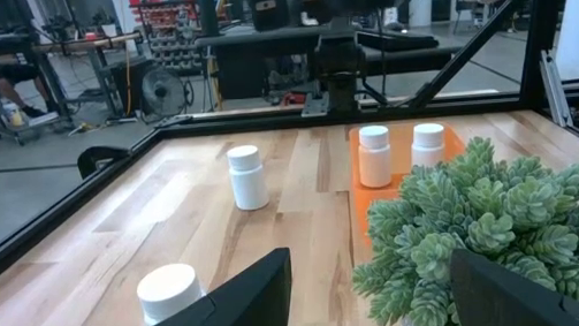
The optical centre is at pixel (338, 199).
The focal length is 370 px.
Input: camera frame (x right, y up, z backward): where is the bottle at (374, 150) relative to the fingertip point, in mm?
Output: (30, 73, -299)
